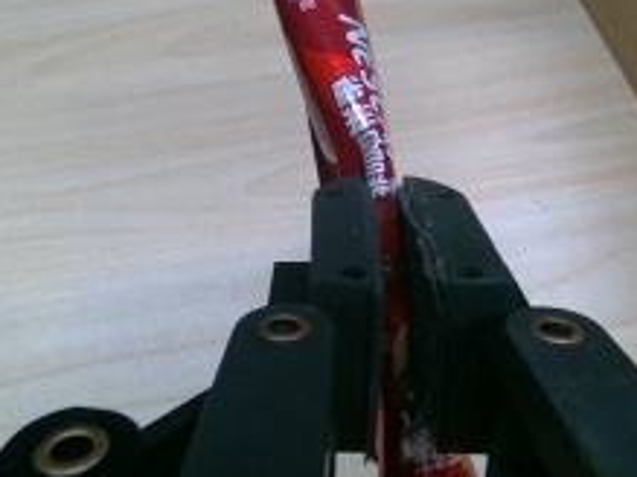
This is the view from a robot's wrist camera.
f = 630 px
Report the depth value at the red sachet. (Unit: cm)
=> Its depth is about 9.9 cm.
